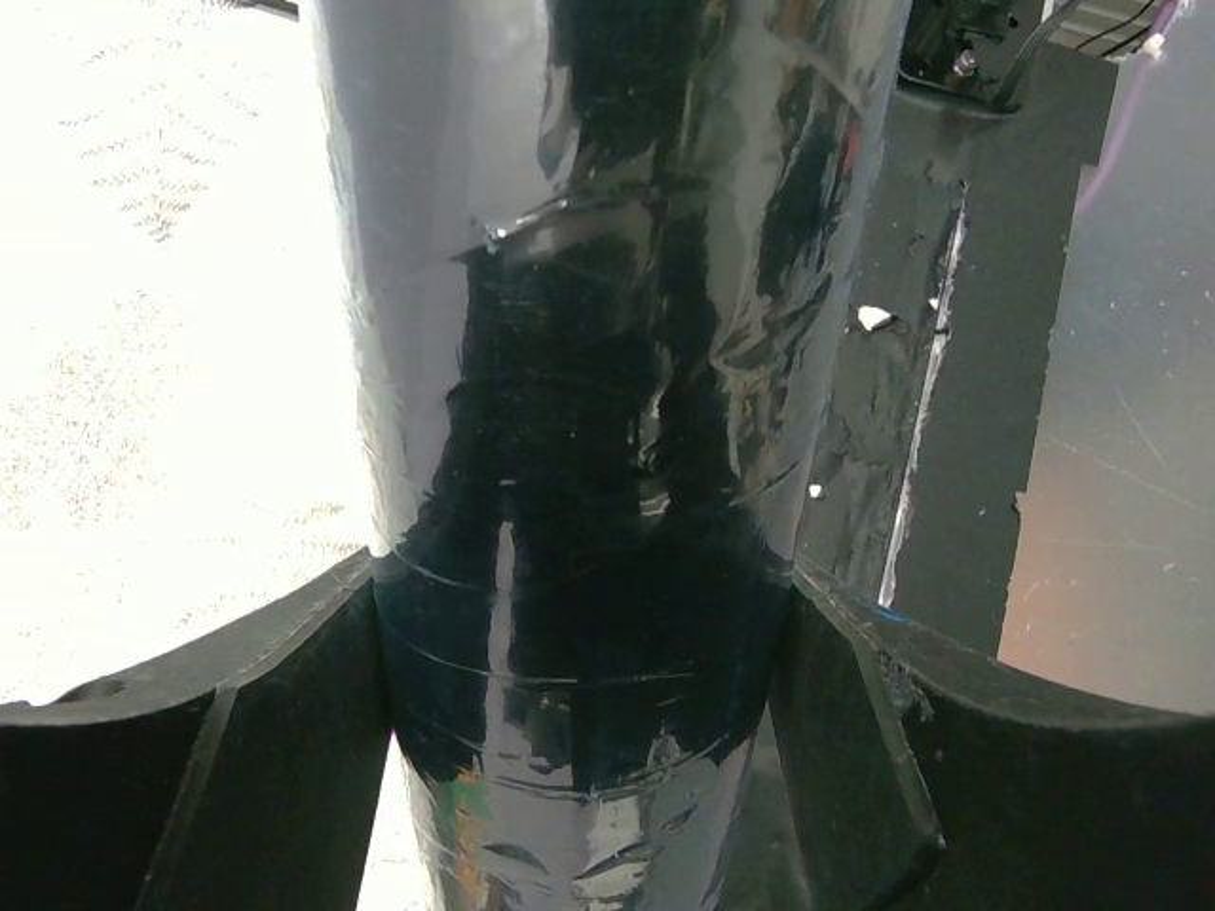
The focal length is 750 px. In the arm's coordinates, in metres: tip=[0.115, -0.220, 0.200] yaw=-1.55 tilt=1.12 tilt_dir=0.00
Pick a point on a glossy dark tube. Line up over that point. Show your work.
Glossy dark tube: pixel (600, 200)
Spot straight below the gripper: (585, 552)
Error right in the image ≈ -0.003 m
Error up in the image ≈ 0.021 m
Image right, in the arm's axes = (cos(yaw), sin(yaw)) = (cos(-1.55), sin(-1.55)) = (0.021, -1.000)
Image up, in the arm's axes = (-sin(yaw), cos(yaw)) = (1.000, 0.021)
Move = error right × image right + error up × image up = -0.003 × (0.021, -1.000) + 0.021 × (1.000, 0.021) = (0.021, 0.003) m
Goal = tip + move = (0.115, -0.220) + (0.021, 0.003) = (0.136, -0.217) m
Length of the move = √(0.021² + 0.003²) = 0.021 m
Lined up before the move (within 0.02 m)? 0.021 ≥ 0.02, so no
